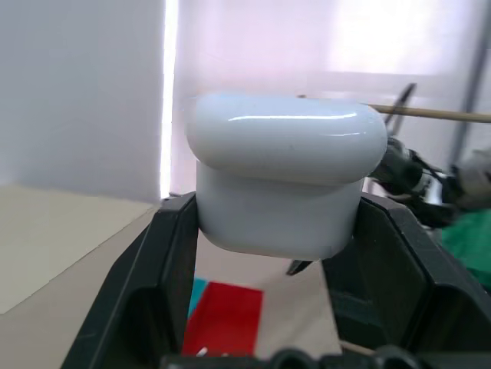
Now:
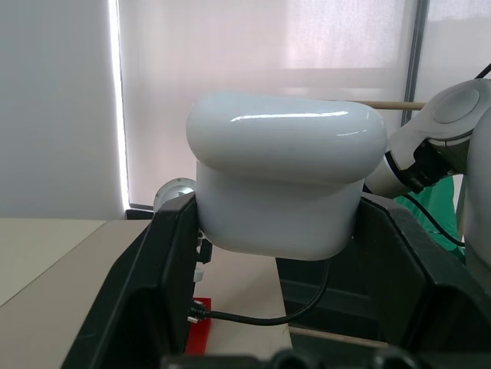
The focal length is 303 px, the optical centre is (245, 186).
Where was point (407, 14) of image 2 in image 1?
[474, 20]
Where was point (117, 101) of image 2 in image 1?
[167, 94]
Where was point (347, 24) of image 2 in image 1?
[405, 29]
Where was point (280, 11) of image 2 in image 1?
[336, 13]
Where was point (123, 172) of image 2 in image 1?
[165, 163]
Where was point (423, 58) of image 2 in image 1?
[488, 67]
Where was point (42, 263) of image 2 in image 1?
[96, 239]
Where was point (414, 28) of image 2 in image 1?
[480, 34]
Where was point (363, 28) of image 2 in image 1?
[422, 34]
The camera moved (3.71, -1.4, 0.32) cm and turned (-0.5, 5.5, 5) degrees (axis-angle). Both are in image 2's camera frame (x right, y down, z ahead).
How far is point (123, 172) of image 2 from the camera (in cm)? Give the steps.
Match in image 1: (165, 163)
Lens distortion: small
Corrected for the turn = (165, 163) rotated by (0.5, -5.5, -5) degrees = (131, 168)
Shift in x = 131 − 123 = 8 px, too small to triangulate
Depth ≈ 119.6 cm
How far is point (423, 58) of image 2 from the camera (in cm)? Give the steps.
Match in image 1: (488, 67)
Lens distortion: small
Corrected for the turn = (488, 67) rotated by (0.5, -5.5, -5) degrees = (434, 54)
Shift in x = 434 − 423 = 11 px
Pixels from centre = 434 − 245 = 189 px
Depth = (focal length × move right − pixels from centre × move ahead) ÷ shift = (303 × 3.71 − 189 × 0.32) ÷ 11 = (1124.13 − 60.48) ÷ 11 = 1063.65 ÷ 11 = 96.7 cm
